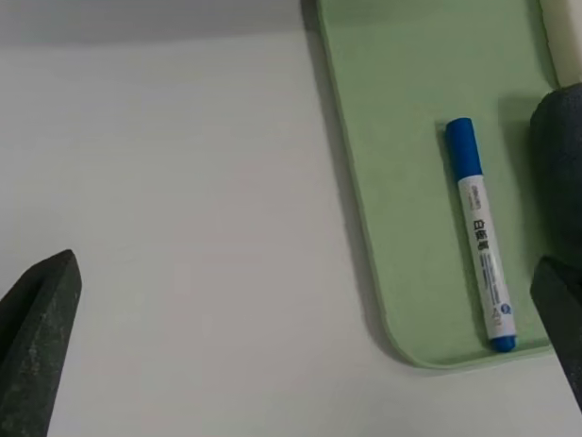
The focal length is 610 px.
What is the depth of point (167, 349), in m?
0.33
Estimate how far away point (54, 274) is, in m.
0.11
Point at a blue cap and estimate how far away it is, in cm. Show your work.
Pixel: (461, 134)
Opposite edges: (456, 118), (467, 176)
Size in pixels = √((467 - 456)² + (176 - 118)²) = 59 px
Actual size ≈ 3.7 cm
Distance = focal length · actual size / size in pixels = 610 · 3.7 / 59 = 38.3 cm
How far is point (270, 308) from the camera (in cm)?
34.9
